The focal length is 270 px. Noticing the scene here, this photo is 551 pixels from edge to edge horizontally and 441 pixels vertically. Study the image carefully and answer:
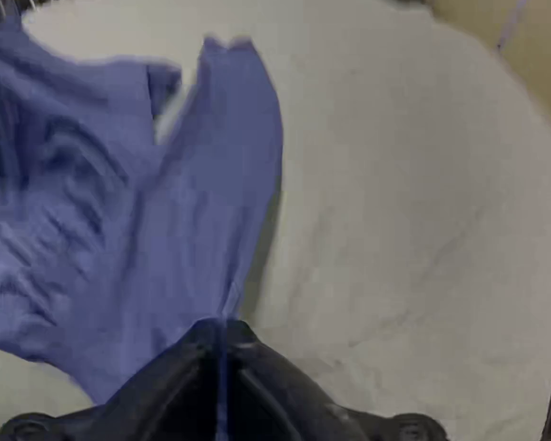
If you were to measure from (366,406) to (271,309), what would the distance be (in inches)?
4.45

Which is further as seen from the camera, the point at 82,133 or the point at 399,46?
the point at 399,46

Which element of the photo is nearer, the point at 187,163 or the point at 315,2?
the point at 187,163

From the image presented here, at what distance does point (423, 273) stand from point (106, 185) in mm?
299

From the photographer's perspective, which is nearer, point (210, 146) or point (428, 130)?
point (210, 146)

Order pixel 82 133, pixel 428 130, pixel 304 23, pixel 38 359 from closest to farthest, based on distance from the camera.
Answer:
pixel 38 359 < pixel 82 133 < pixel 428 130 < pixel 304 23

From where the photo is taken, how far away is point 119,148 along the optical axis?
21.2 centimetres

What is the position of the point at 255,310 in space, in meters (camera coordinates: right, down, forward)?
(-0.014, 0.071, 0.204)

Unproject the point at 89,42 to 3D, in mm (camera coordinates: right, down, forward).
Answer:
(-382, -386, 395)

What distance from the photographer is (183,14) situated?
468 millimetres

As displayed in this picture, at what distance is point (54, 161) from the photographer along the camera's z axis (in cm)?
20.4

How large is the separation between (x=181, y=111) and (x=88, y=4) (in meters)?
0.878

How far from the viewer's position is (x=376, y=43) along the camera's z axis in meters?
0.479

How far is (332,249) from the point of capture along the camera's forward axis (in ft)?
0.778

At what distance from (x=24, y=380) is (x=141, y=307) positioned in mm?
152

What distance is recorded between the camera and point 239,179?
224 millimetres

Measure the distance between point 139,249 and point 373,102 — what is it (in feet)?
1.169

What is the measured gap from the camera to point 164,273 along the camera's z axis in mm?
169

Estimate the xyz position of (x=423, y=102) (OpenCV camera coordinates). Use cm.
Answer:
(25.0, -18.4, 37.8)

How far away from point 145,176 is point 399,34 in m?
0.705

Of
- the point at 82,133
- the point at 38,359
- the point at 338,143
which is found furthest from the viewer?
the point at 338,143

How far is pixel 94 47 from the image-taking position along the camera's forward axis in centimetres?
38.1

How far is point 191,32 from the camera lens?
415 mm
